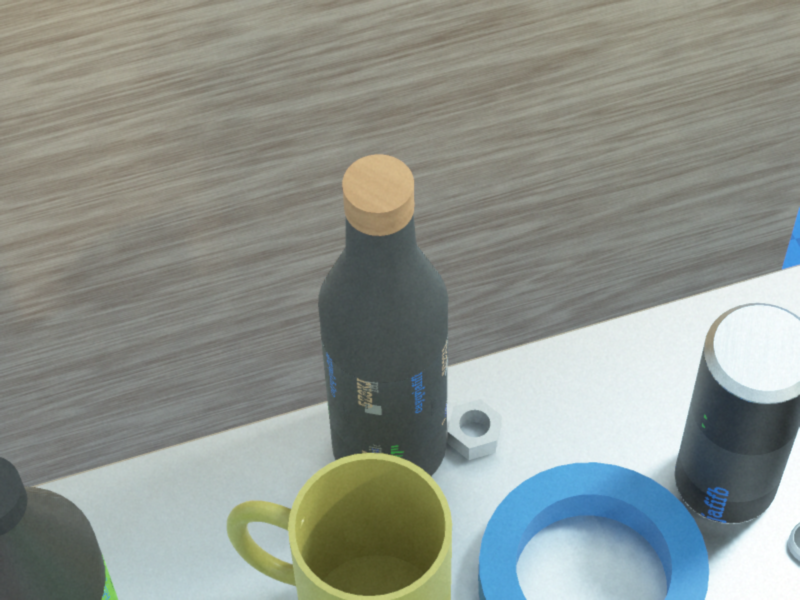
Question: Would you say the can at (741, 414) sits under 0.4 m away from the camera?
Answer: no

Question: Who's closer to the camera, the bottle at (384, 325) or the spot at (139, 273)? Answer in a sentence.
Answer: Between the spot at (139, 273) and the bottle at (384, 325), the nearer to the camera turns out to be the bottle at (384, 325).

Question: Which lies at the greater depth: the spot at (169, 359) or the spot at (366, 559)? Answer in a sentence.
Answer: Of the spot at (169, 359) and the spot at (366, 559), the one sitting further away is the spot at (169, 359).

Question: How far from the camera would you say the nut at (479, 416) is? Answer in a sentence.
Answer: In this image, the depth of the nut at (479, 416) is roughly 0.990 m.

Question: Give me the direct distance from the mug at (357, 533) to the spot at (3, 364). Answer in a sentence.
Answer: In the real scene, the mug at (357, 533) and the spot at (3, 364) are separated by 0.446 m, point to point.

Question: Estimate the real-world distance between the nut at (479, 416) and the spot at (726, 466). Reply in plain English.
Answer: Straight-line distance, the nut at (479, 416) to the spot at (726, 466): 0.142 m.

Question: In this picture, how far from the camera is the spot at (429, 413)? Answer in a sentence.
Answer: The distance between the lens and the spot at (429, 413) is 0.920 m.

